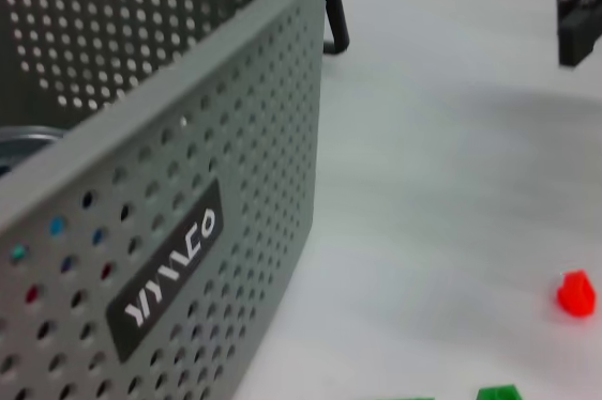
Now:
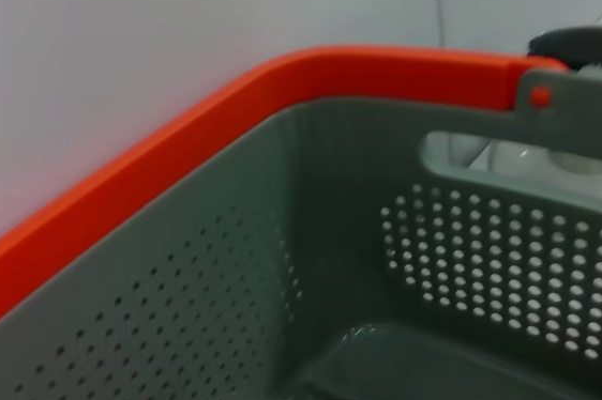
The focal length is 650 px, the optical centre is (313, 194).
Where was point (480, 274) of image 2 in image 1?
[102, 61]
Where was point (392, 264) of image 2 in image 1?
[24, 65]
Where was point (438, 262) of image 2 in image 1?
[65, 55]
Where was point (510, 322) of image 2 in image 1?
hidden
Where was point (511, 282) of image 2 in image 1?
[128, 63]
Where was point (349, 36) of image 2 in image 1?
out of view
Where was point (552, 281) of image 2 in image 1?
[158, 52]
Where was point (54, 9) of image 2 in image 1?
out of view
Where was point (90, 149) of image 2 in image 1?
out of view
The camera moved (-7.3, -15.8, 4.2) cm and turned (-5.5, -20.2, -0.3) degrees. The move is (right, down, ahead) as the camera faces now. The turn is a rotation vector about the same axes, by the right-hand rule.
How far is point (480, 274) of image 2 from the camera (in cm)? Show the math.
In image 1: (102, 61)
Lens distortion: small
With the camera's turn undone = (102, 61) rotated by (5.5, 20.2, 0.3) degrees = (337, 2)
Disparity in y = 2 - 274 = -272 px
Pixels from centre = 2 - 194 = -192 px
Depth = (focal length * move down - pixels from centre * move ahead) / disparity = (650 * (-15.8) - (-192) * 4.2) / (-272) = (-10270 - (-806.4)) / (-272) = -9463.6 / (-272) = 34.8 cm
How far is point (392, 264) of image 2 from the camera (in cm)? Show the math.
In image 1: (24, 65)
Lens distortion: small
With the camera's turn undone = (24, 65) rotated by (5.5, 20.2, 0.3) degrees = (268, 11)
Disparity in y = 11 - 264 = -253 px
Pixels from centre = 11 - 194 = -183 px
Depth = (focal length * move down - pixels from centre * move ahead) / disparity = (650 * (-15.8) - (-183) * 4.2) / (-253) = (-10270 - (-768.6)) / (-253) = -9501.4 / (-253) = 37.6 cm
